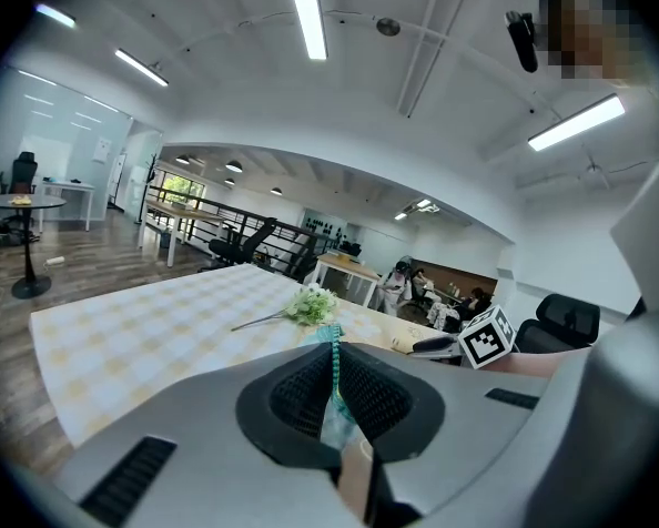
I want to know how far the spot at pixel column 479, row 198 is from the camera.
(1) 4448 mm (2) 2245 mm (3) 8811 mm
2
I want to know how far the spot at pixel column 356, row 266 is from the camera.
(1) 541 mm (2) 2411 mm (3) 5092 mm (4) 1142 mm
2
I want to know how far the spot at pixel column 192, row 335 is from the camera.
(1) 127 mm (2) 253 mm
2
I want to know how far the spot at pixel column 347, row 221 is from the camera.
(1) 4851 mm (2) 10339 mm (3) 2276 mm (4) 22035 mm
1
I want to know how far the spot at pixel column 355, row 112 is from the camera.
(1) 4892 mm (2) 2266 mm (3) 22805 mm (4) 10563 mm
2
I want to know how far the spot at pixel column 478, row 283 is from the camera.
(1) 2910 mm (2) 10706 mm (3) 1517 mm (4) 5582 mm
1
